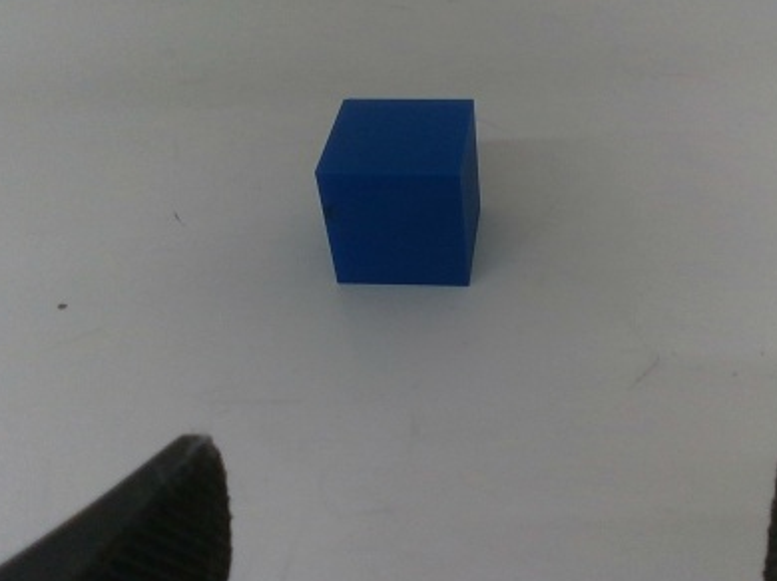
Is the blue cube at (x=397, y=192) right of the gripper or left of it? Left
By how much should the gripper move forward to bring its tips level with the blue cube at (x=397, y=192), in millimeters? Around 199 millimeters
